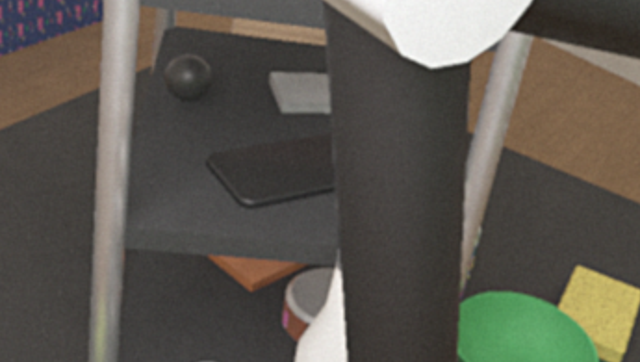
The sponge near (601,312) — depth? 93.3 cm
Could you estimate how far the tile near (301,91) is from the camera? 84.1 cm
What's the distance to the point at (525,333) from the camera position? 90.6 cm
